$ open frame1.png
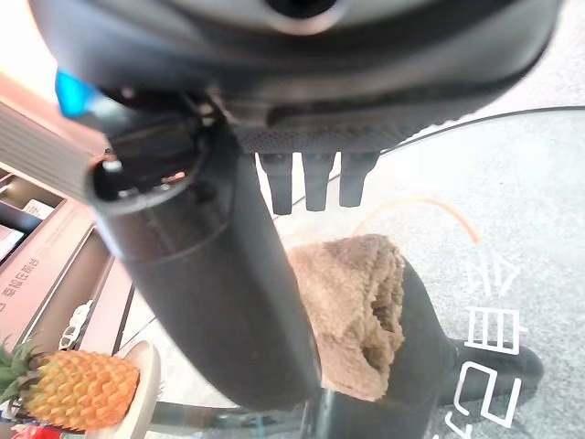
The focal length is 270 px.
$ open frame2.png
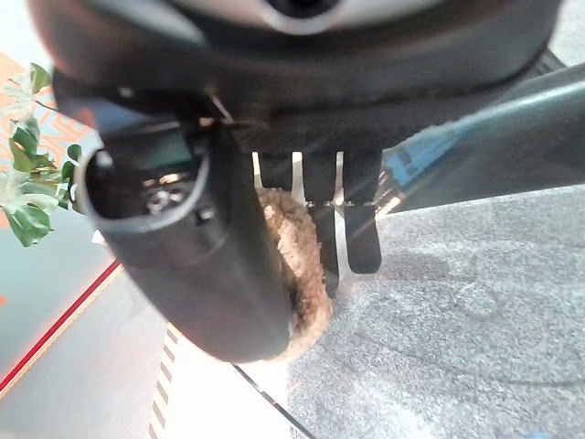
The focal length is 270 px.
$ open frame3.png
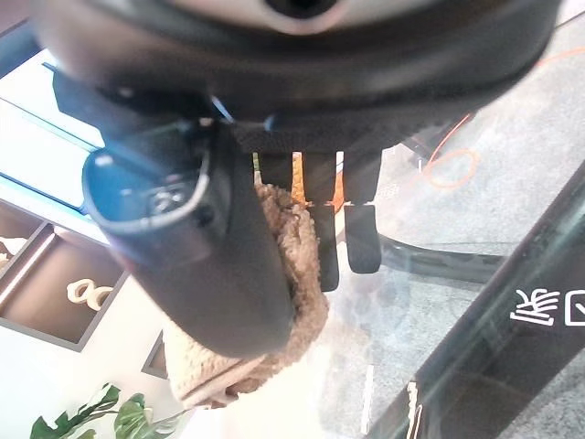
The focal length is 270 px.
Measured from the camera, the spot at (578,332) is 5.5 inches away.
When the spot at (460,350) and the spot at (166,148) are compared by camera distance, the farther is the spot at (460,350).
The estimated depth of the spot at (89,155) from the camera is 2.1 inches.
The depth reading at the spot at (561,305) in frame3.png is 5.9 inches.
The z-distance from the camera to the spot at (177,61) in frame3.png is 1.8 inches.
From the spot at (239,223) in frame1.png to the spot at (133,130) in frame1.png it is 1.1 inches.
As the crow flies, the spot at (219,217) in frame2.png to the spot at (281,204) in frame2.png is 1.8 inches.
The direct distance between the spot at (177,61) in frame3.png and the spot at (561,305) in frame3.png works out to 8.3 inches.
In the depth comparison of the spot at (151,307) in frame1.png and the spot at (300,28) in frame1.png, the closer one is the spot at (300,28) in frame1.png.
